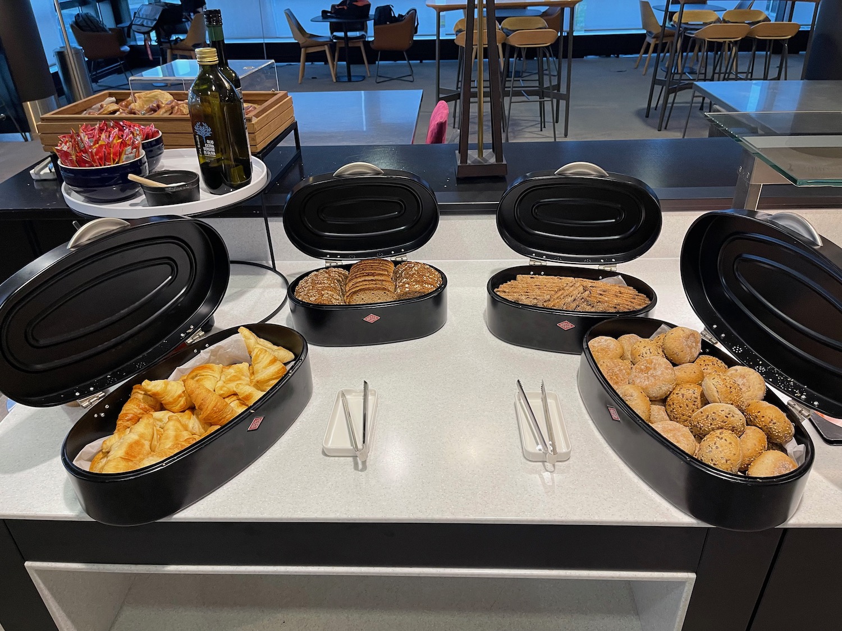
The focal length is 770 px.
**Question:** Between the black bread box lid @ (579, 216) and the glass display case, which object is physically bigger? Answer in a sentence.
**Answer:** It's the glass display case.

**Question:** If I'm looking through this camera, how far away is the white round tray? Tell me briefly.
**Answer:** Looks like 1.46 m.

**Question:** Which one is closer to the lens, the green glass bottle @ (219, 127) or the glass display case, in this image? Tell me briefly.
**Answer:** The green glass bottle, it seems.

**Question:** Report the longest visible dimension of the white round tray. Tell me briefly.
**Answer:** around 0.39 m

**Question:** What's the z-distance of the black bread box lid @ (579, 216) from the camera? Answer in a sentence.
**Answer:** It's 1.72 m away.

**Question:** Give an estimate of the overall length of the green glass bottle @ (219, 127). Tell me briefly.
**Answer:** Roughly 0.29 m at its longest.

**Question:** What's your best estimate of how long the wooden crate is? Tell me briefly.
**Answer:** Estimated 0.65 m.

